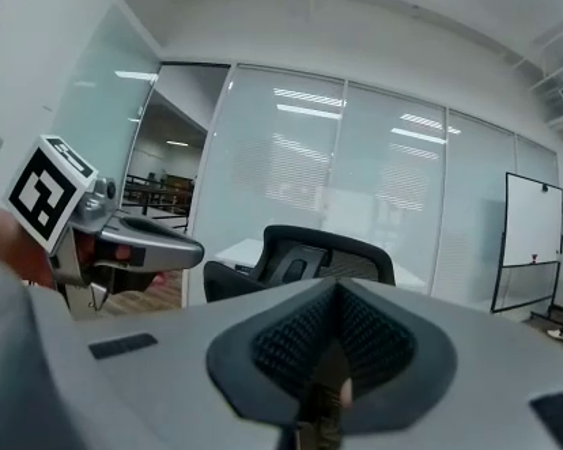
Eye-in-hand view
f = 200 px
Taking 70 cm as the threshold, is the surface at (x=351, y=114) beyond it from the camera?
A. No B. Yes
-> B. Yes
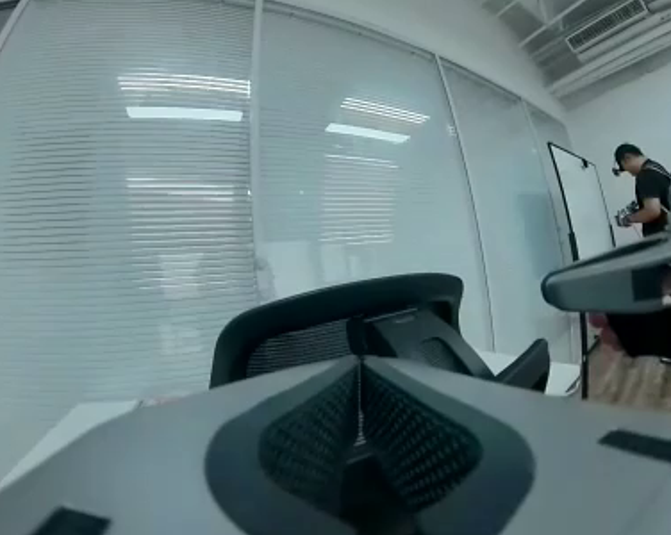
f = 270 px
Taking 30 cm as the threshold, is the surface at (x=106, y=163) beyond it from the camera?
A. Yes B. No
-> A. Yes
